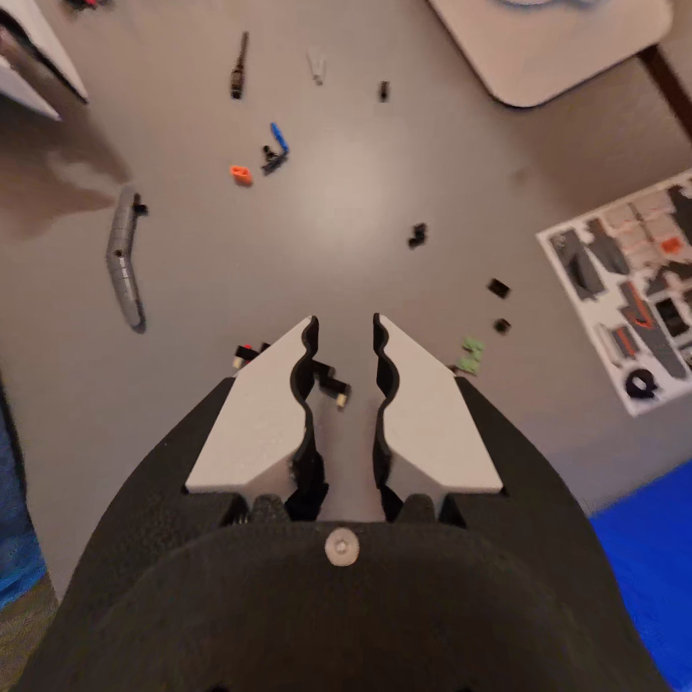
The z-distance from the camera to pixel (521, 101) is 23.5cm.
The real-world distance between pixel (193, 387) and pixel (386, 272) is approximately 17.1cm.
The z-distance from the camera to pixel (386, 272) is 22.7cm.
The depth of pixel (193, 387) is 21.8cm.
